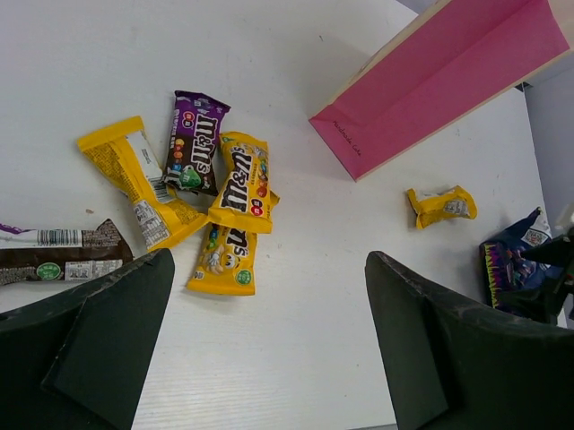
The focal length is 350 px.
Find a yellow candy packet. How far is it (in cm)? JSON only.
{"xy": [118, 148], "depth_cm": 32.5}
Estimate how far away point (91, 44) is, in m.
0.357
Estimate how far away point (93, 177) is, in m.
0.330
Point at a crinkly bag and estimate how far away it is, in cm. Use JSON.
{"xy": [198, 114], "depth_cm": 37.9}
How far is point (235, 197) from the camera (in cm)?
34.5
